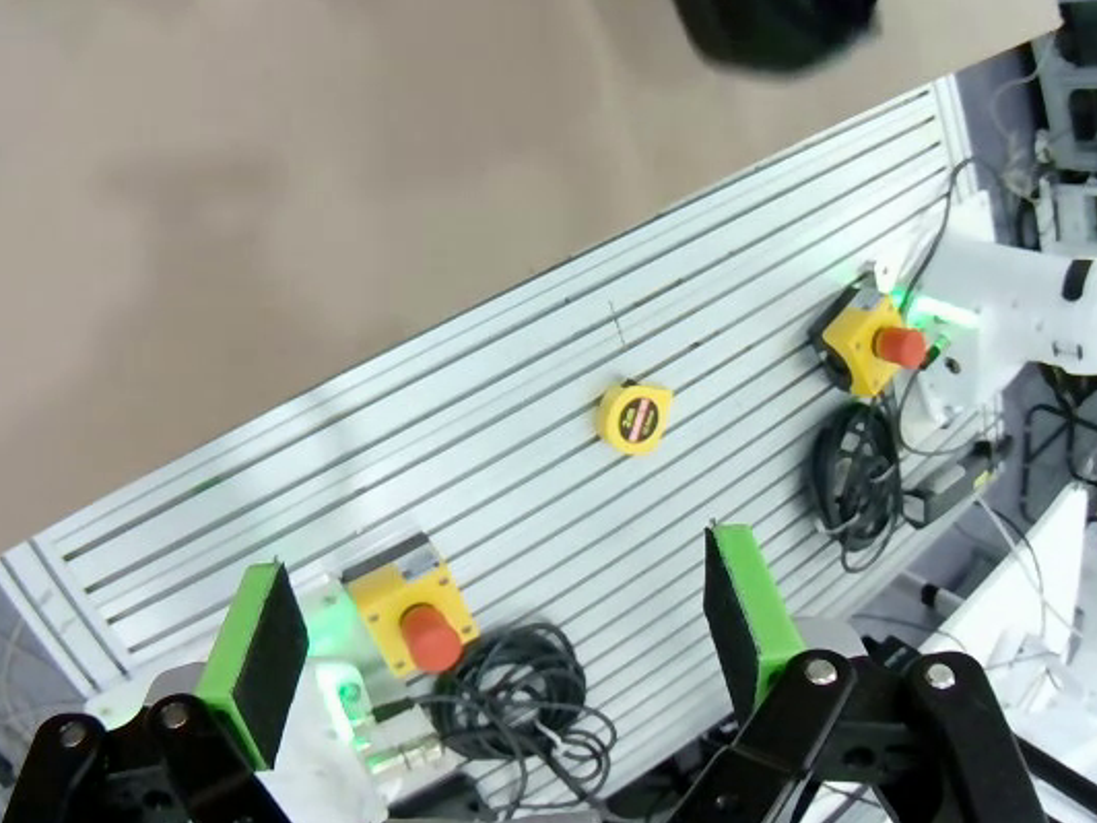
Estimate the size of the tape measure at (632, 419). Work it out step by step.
Real size: about 5.8 cm
Endpoints: (625, 453), (640, 384)
Apparent size = sqrt((640 - 625)^2 + (453 - 384)^2) = 71 px
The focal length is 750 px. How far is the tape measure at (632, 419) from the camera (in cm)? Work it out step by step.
Depth = focal length * real size / apparent size = 750 * 5.8 / 71 = 61.3 cm
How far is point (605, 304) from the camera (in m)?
0.600
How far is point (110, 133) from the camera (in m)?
0.320
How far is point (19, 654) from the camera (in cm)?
117.0
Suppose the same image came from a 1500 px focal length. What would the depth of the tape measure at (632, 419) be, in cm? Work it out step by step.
Depth = focal length * real size / apparent size = 1500 * 5.8 / 71 = 122.5 cm
